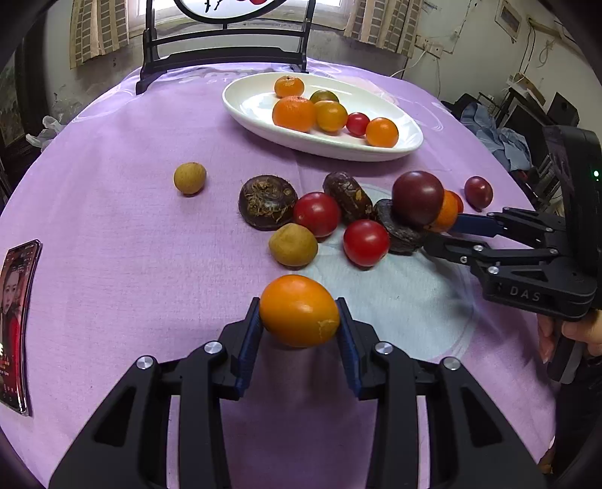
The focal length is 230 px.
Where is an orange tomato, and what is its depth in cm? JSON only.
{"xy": [297, 309], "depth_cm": 9.5}
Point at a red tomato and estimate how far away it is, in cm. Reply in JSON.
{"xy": [367, 242], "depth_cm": 13.6}
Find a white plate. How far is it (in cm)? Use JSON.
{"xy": [249, 97], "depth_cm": 26.0}
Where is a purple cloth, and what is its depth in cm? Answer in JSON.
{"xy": [143, 269], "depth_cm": 12.6}
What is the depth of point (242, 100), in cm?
24.9
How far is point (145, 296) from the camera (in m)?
0.117
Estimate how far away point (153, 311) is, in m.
0.113
